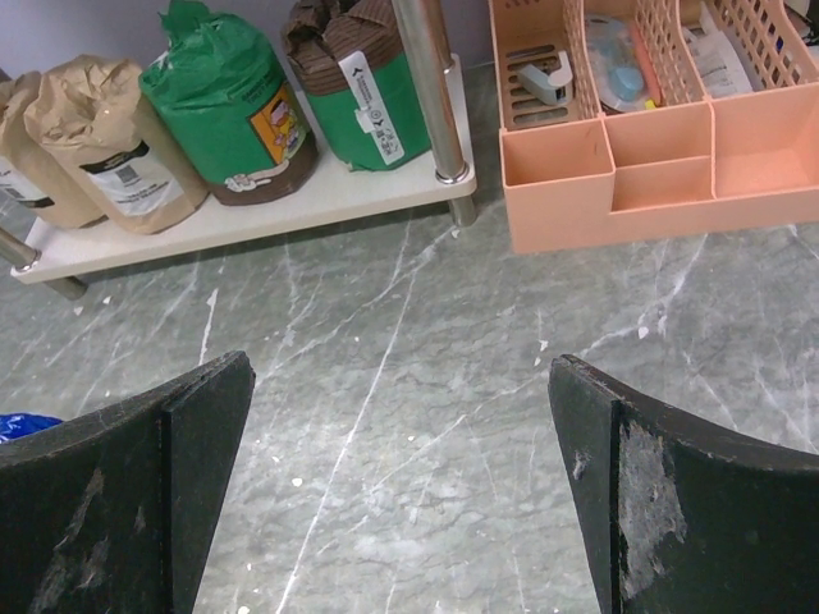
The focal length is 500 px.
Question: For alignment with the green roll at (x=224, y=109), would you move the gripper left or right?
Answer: left

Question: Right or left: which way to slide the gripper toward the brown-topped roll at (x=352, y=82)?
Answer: left

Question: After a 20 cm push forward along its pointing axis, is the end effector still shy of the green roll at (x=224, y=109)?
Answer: yep

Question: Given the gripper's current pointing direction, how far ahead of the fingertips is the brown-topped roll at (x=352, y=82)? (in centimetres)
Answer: 29.0 cm

